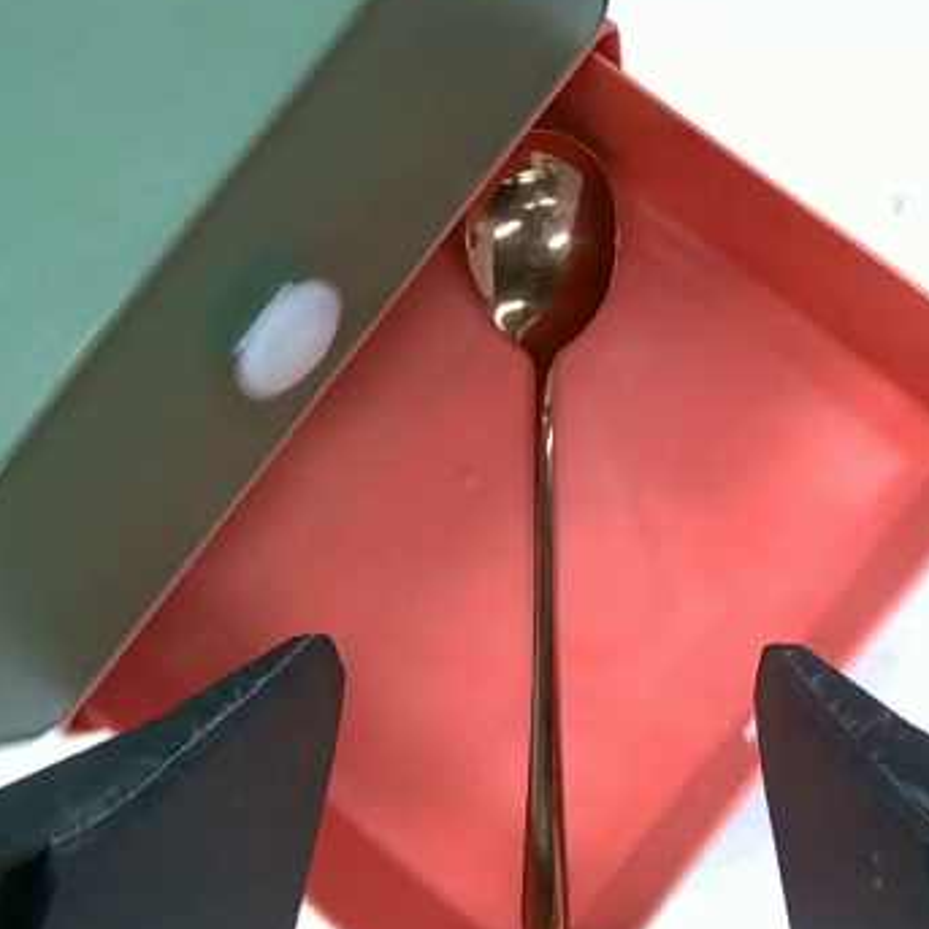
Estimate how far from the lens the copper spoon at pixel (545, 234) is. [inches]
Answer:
10.3 inches
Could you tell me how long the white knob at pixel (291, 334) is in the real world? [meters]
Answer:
0.023 meters
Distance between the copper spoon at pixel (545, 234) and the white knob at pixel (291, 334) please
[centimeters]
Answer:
10.7 centimeters
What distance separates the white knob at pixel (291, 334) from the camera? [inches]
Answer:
6.8 inches
